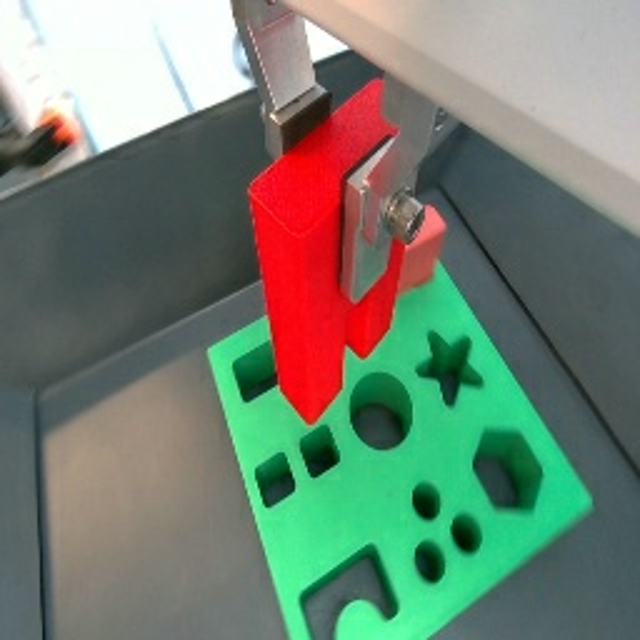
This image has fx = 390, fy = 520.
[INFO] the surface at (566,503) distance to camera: 28.6 centimeters
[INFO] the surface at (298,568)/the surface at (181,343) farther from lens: the surface at (181,343)
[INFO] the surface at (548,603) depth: 30.4 centimeters
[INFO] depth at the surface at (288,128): 13.1 centimeters
